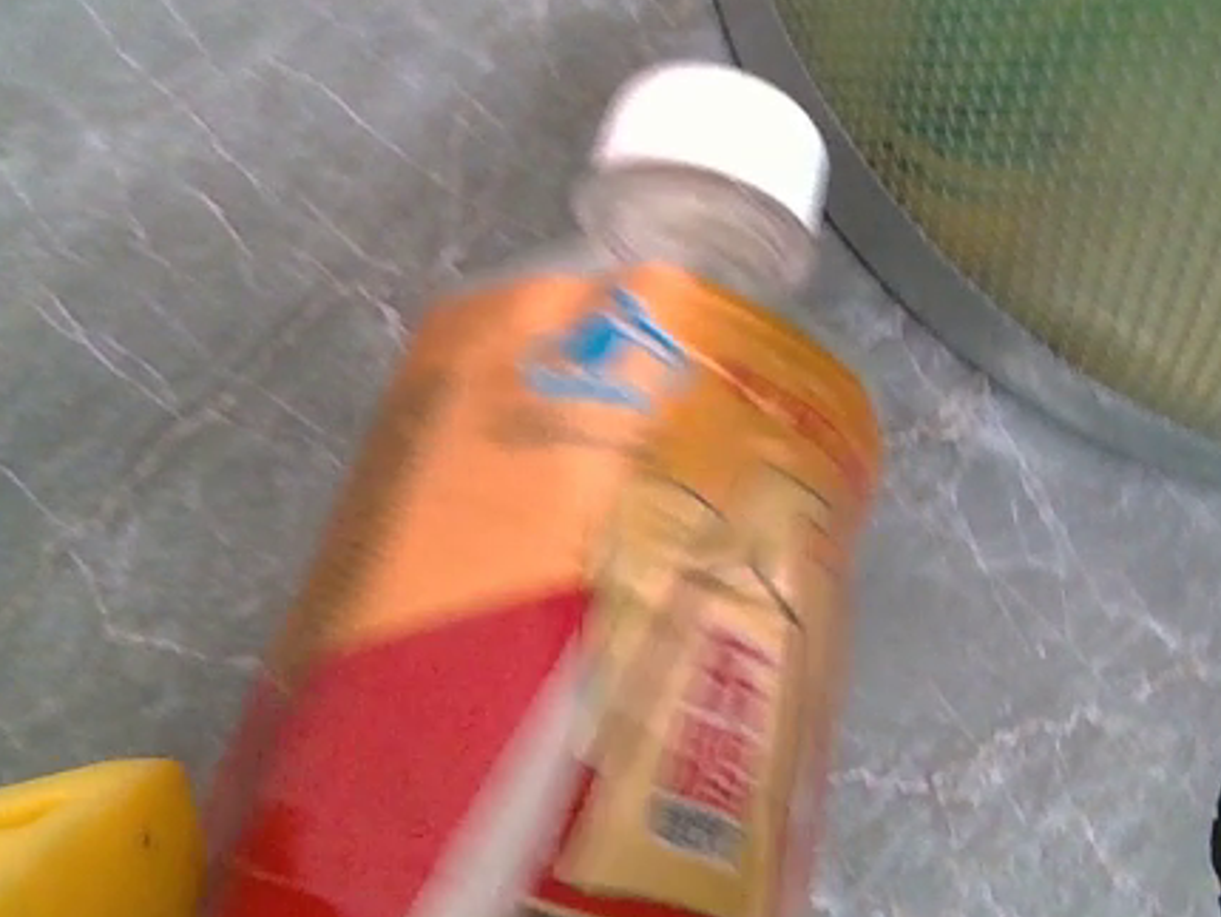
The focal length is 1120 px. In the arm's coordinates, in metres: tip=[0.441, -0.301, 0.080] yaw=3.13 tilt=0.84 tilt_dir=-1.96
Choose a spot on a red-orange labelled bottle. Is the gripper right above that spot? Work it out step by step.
Red-orange labelled bottle: pixel (586, 679)
Where the gripper would land: (696, 813)
Gap right in the image ≈ -0.009 m
Gap up in the image ≈ 0.011 m
Image right, in the arm's axes = (cos(yaw), sin(yaw)) = (cos(3.13), sin(3.13)) = (-1.000, 0.012)
Image up, in the arm's axes = (-sin(yaw), cos(yaw)) = (-0.012, -1.000)
Move = gap right · image right + gap up · image up = -0.009 · (-1.000, 0.012) + 0.011 · (-0.012, -1.000) = (0.009, -0.011) m
New position = tip + move = (0.441, -0.301) + (0.009, -0.011) = (0.450, -0.312) m
Distance to move = √(0.009² + (-0.011)²) = 0.014 m
Lined up (within 0.02 m)? 0.014 < 0.02, so yes
